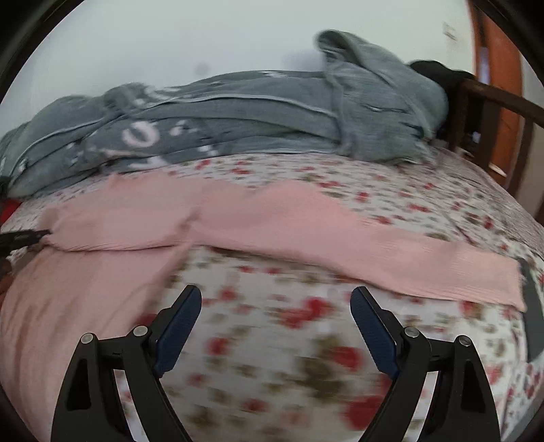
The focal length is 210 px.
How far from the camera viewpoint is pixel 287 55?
1.828ft

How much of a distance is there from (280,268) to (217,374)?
92 millimetres

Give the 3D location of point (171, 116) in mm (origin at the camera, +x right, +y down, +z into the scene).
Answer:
(-232, -256, 373)

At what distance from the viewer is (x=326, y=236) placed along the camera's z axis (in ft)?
0.658

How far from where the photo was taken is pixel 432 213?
24.6cm

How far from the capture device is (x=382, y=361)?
66 millimetres

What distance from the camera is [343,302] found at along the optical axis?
0.445ft

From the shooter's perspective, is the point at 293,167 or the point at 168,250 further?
the point at 293,167

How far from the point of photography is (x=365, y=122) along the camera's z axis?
1.232 ft

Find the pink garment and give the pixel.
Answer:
[238,220]

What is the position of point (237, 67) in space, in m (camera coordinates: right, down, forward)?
(-0.139, -0.581, 0.568)

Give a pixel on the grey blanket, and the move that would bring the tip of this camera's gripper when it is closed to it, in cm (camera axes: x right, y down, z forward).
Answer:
(238, 115), offset (-7.9, -27.4, 25.1)

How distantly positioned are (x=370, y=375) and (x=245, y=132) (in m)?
0.446

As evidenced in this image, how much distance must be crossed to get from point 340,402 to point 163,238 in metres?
0.197

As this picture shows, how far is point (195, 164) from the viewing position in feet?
1.270

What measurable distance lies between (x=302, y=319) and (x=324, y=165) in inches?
12.76

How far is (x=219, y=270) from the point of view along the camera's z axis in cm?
16.3

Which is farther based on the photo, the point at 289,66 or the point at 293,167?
the point at 289,66

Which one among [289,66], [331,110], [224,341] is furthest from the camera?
[289,66]
